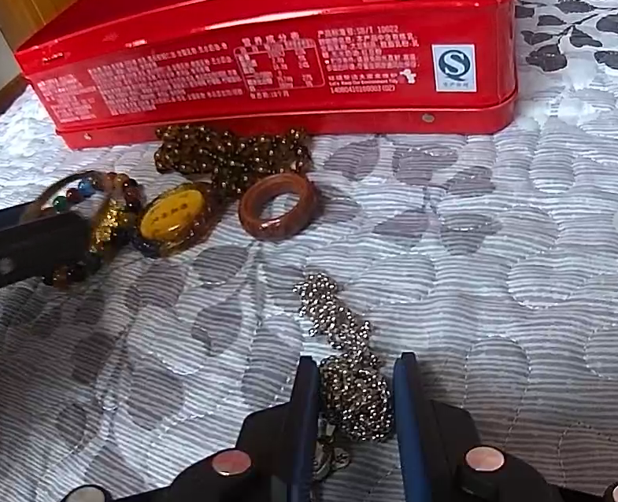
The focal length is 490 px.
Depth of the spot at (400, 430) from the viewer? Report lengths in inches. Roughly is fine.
4 inches.

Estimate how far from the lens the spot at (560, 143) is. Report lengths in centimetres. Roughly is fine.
16 centimetres.

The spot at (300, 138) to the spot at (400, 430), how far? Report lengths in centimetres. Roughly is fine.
13 centimetres.

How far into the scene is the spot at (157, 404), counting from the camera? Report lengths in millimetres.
139 millimetres.

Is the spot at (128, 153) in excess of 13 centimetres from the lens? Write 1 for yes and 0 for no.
1

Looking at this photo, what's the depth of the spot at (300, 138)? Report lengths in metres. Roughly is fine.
0.19 metres.

